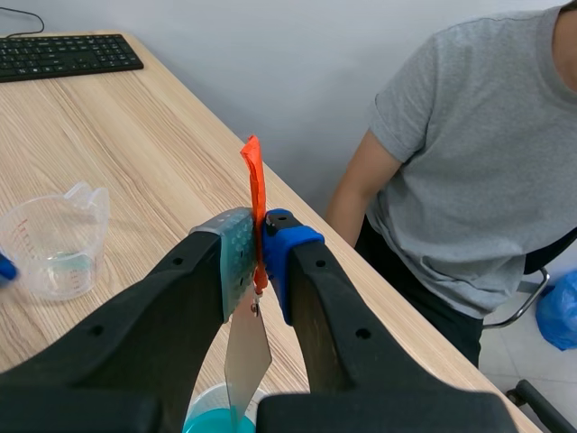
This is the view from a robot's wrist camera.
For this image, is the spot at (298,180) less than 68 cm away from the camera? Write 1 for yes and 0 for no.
0

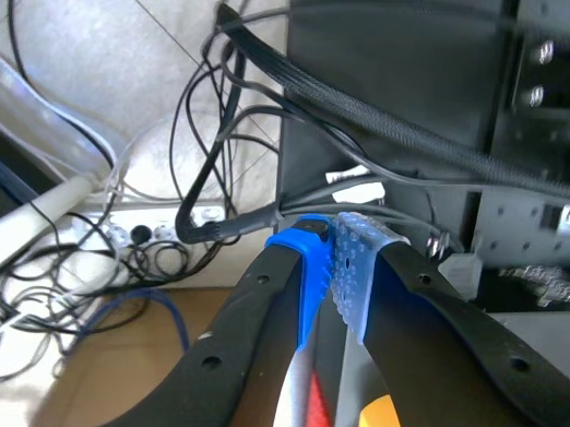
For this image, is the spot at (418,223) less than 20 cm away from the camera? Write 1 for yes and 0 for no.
0

